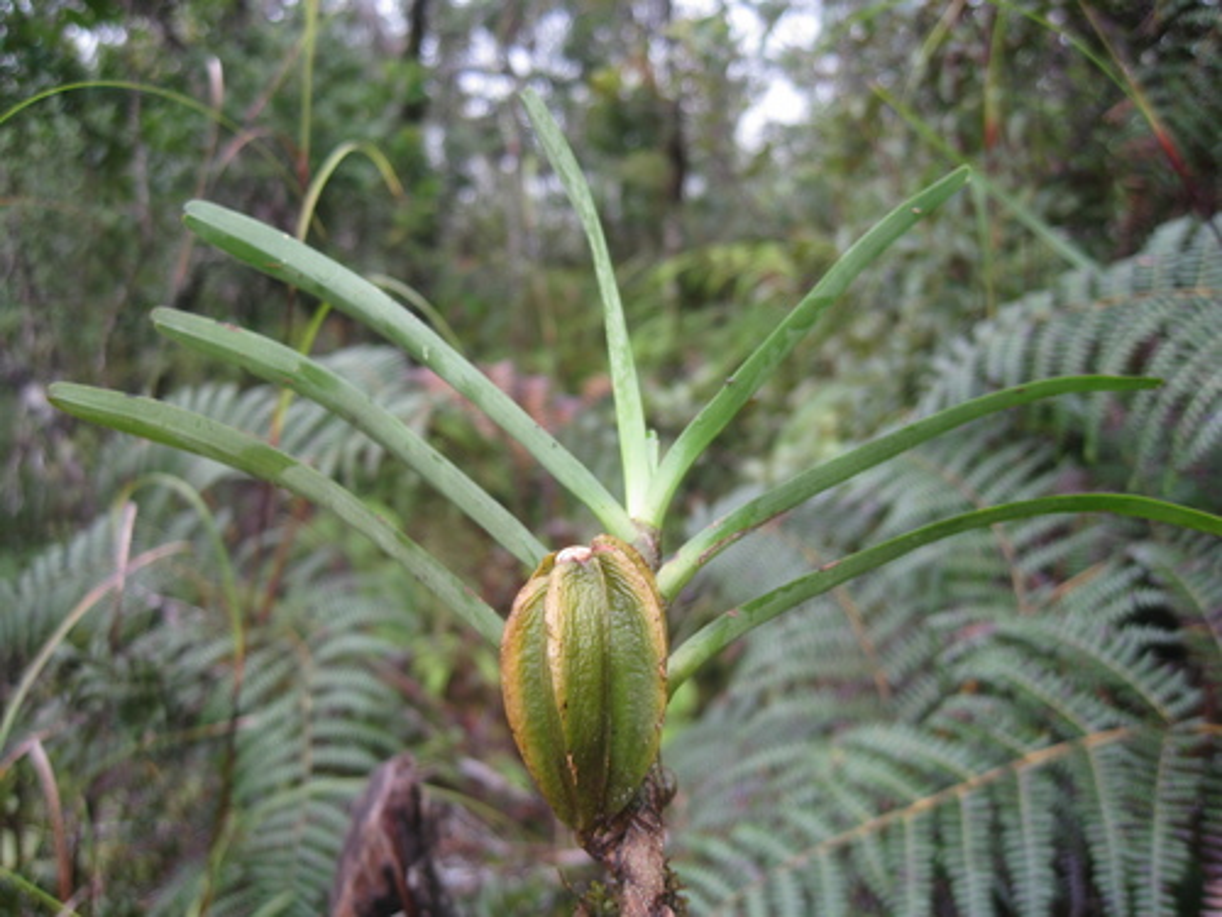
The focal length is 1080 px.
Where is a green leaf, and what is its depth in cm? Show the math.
Position in the image: (863, 460)
Opposite edges: (658, 573), (1157, 382)
Span in the image = sqrt((1157 - 658)^2 + (573 - 382)^2) = 534 px
Real span ≈ 9.5 cm
Depth = focal length * real span / span in the image = 1080 * 9.5 / 534 = 19.2 cm
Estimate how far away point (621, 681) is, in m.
0.17
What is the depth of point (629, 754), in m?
0.17
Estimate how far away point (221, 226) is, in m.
0.20
